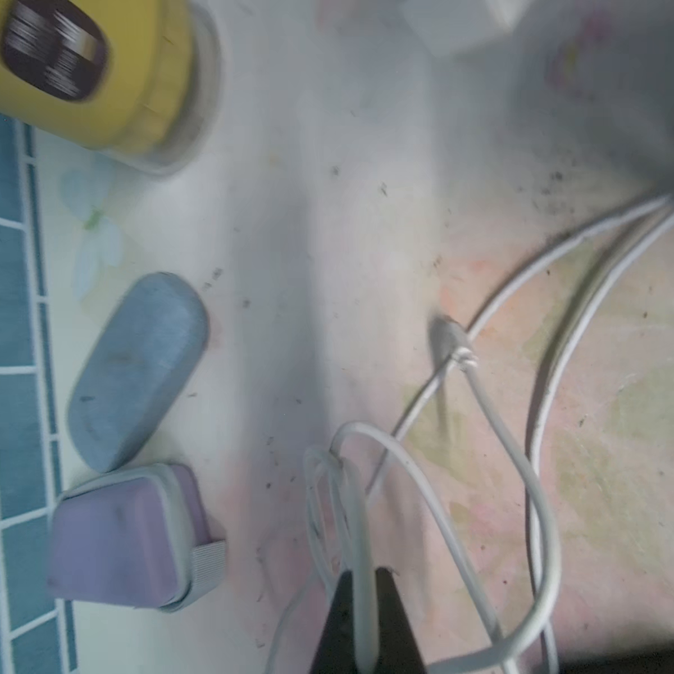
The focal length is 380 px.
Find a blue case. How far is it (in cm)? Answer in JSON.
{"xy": [150, 345], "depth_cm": 23.0}
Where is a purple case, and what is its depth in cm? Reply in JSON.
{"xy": [136, 553], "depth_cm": 21.9}
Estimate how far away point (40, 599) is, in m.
0.334
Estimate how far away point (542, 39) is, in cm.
15.3
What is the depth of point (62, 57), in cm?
16.1
